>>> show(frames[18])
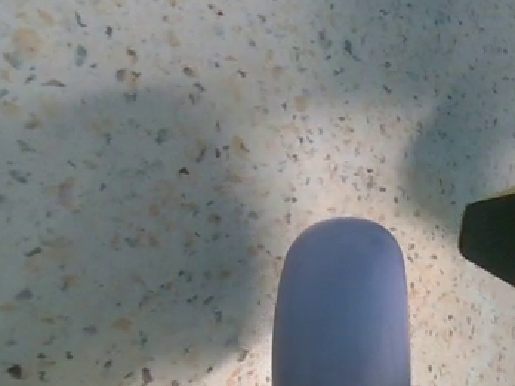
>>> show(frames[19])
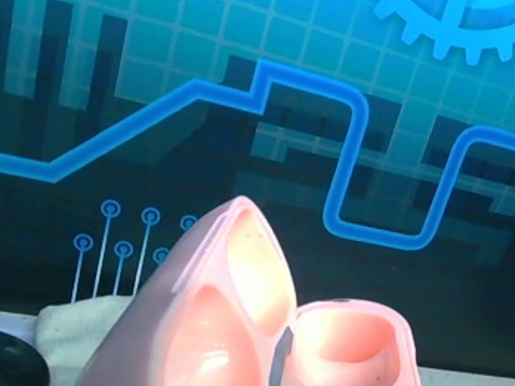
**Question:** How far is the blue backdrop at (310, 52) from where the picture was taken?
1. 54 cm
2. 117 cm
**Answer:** 1.

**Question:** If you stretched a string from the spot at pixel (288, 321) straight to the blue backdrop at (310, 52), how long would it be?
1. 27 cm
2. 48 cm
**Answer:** 2.

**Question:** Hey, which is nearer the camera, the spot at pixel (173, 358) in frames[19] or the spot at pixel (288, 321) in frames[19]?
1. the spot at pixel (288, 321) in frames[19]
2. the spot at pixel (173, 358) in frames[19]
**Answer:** 2.

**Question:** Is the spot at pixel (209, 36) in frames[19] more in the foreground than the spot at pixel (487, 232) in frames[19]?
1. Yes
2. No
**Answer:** 1.

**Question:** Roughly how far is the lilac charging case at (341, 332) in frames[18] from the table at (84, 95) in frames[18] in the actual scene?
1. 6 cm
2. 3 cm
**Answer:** 1.

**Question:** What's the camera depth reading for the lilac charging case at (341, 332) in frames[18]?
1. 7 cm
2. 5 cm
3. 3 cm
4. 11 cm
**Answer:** 1.

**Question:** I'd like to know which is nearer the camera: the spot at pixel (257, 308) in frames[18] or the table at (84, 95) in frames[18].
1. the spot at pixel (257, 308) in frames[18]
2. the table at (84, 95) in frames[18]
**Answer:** 2.

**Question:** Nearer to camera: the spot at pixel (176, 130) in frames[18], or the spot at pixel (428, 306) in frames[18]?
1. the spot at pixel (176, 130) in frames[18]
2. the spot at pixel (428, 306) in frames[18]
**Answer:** 1.

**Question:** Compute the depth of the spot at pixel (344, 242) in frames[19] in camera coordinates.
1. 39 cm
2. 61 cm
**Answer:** 2.

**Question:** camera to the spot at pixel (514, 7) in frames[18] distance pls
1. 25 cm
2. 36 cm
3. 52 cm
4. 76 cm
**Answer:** 1.

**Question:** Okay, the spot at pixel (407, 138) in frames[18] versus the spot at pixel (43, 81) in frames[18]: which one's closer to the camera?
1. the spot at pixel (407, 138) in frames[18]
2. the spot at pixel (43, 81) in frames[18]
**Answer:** 2.

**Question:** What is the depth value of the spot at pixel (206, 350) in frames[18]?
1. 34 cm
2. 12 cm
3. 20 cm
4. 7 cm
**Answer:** 2.

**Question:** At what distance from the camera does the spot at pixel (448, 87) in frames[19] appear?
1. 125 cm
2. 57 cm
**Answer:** 2.

